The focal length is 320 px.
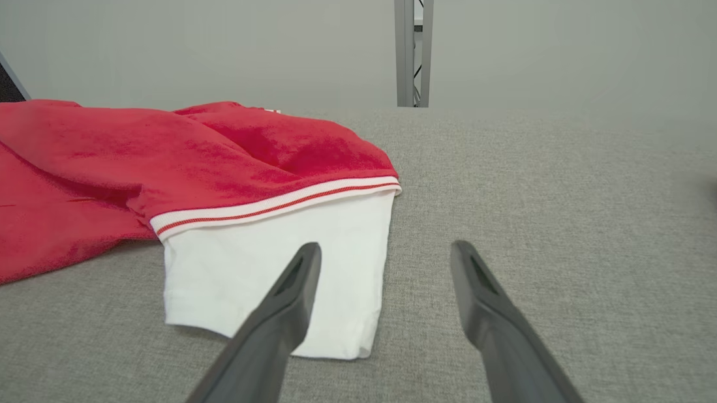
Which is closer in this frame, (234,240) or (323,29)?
(234,240)

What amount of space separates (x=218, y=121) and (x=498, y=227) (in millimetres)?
217

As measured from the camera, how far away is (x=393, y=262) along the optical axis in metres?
0.189

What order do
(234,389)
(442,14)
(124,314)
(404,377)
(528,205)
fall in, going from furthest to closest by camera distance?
(442,14) → (528,205) → (124,314) → (404,377) → (234,389)

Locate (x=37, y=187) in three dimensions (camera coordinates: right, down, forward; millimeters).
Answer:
(-237, -10, 244)

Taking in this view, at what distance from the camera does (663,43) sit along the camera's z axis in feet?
1.572

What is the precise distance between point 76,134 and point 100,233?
0.322 ft

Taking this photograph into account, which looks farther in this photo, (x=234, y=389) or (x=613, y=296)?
(x=613, y=296)

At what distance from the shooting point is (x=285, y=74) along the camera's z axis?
0.667 meters

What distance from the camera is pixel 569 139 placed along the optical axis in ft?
0.957

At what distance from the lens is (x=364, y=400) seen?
13.8cm

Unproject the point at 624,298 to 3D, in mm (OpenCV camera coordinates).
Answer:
(139, 51, 159)

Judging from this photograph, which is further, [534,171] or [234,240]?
[534,171]

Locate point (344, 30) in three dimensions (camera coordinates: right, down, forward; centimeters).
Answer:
(-2.7, -31.6, 59.5)

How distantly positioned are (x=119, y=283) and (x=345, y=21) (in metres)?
0.554

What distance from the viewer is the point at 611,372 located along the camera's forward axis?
0.440ft

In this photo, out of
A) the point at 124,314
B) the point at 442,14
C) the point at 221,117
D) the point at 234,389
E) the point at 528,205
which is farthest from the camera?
the point at 442,14

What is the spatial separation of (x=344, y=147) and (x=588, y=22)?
52.8 centimetres

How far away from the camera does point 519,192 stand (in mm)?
228

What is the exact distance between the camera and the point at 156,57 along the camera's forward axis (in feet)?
2.287

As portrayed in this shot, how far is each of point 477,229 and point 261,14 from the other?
23.68 inches

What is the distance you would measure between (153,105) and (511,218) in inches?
33.40

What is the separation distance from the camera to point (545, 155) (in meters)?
0.270
